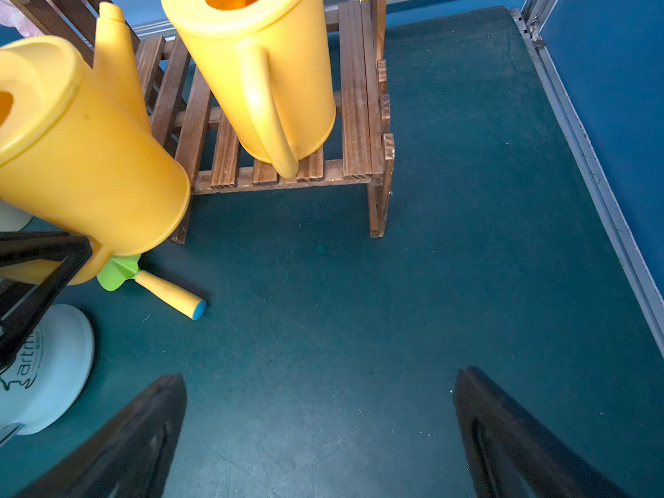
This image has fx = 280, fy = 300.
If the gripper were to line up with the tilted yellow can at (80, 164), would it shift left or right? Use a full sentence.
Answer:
With respect to the fingers, the tilted yellow can at (80, 164) is located on the left.
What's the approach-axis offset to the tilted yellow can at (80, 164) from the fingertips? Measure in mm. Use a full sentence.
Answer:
The along-axis distance from the fingertips to the tilted yellow can at (80, 164) works out to 99 mm.
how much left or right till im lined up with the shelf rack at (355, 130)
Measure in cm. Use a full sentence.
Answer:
The side offset from the fingertips to the shelf rack at (355, 130) works out to 4.1 cm to the right.
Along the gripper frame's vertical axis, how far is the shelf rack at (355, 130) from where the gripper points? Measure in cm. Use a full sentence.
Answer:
For the arm to point straight at the shelf rack at (355, 130), its up/down shift in gripper coordinates is 5.7 cm up.
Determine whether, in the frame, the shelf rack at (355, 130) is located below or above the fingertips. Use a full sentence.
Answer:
The shelf rack at (355, 130) appears above the fingertips in the frame.
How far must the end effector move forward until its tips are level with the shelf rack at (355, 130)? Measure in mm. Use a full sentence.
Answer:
In the pointing direction, the distance still to close between the jaws and the shelf rack at (355, 130) is 193 mm.
